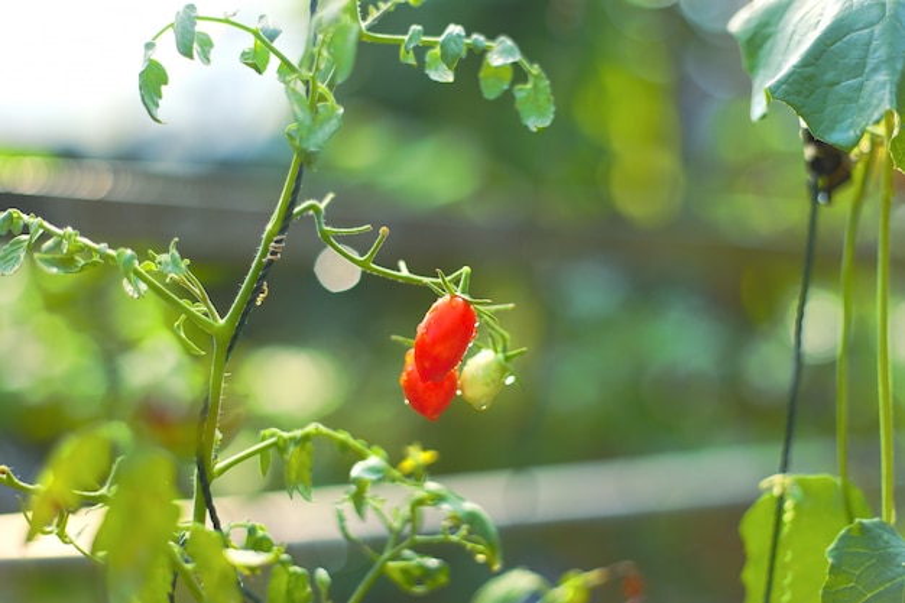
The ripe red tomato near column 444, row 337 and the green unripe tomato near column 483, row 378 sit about 1.3 inches from each other.
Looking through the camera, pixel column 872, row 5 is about 23.3 inches away.
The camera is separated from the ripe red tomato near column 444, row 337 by 23.7 inches.
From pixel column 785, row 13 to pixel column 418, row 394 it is 8.5 inches.
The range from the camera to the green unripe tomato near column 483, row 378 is 24.6 inches.
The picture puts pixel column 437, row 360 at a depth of 23.8 inches.
